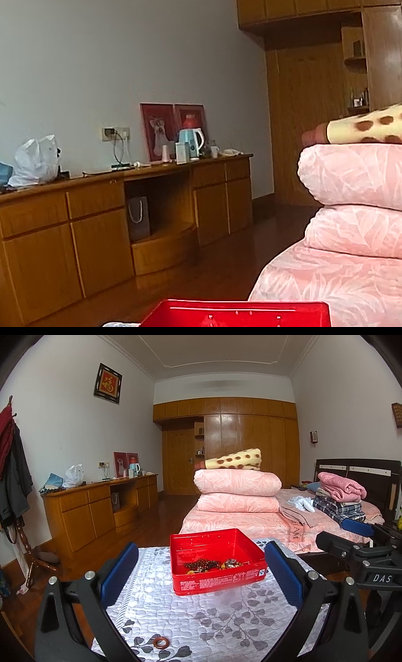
Q1. Which is nearest the camera out of the spot at pixel x=339, y=43 and the spot at pixel x=141, y=160?
A1. The spot at pixel x=141, y=160 is closer to the camera.

Q2. How far into the scene is the spot at pixel x=216, y=47, counting from the camera?
A2. It's roughly 3.67 m from the lens.

Q3. camera to the spot at pixel x=185, y=6 distance pls
A3. About 3.30 m.

